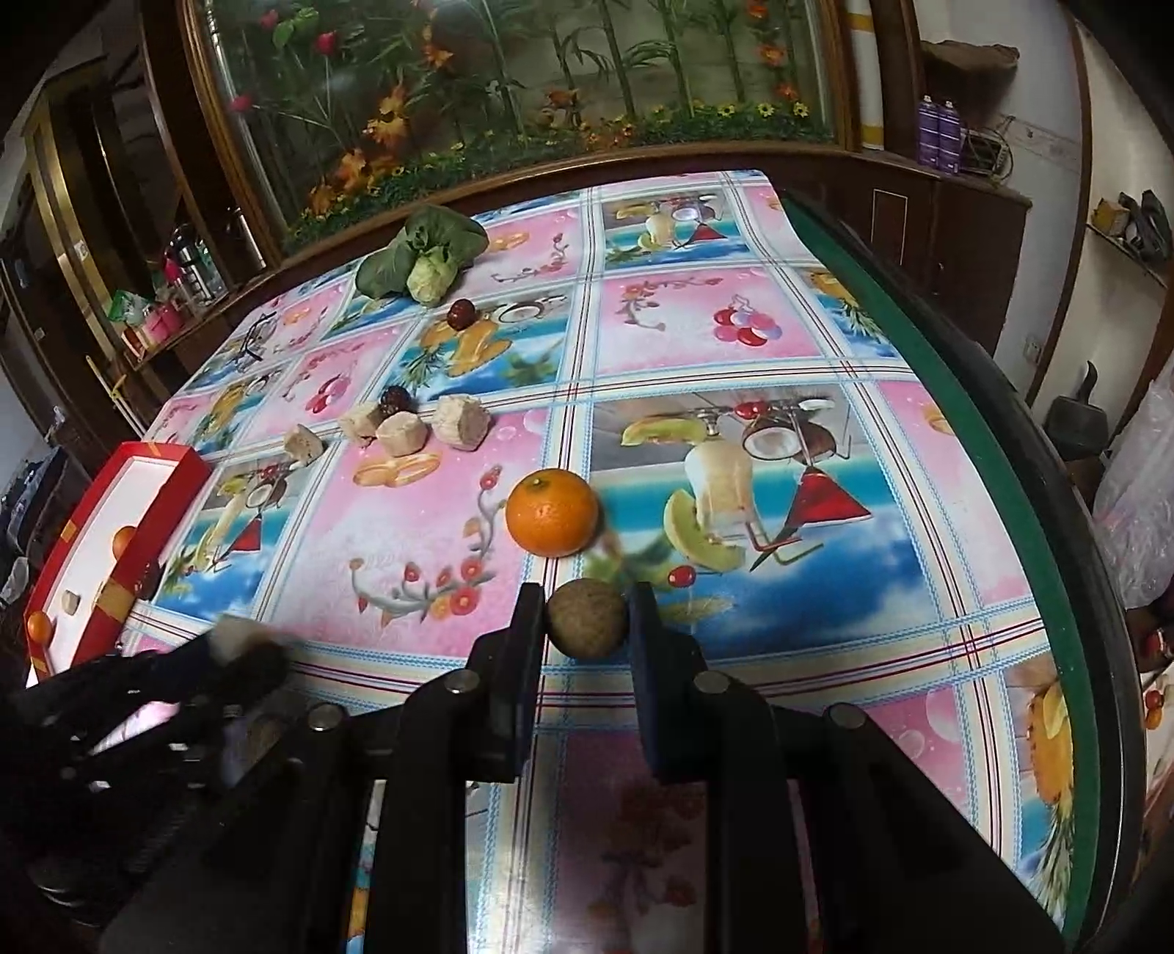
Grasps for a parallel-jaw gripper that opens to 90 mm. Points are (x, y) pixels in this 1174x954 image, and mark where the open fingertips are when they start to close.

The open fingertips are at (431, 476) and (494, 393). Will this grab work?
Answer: Yes

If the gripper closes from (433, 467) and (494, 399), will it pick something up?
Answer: Yes

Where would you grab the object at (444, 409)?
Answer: [[421, 456], [511, 409]]

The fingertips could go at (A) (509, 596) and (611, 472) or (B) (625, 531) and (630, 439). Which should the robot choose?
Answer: A

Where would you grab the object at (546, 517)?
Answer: [[497, 526], [621, 524]]

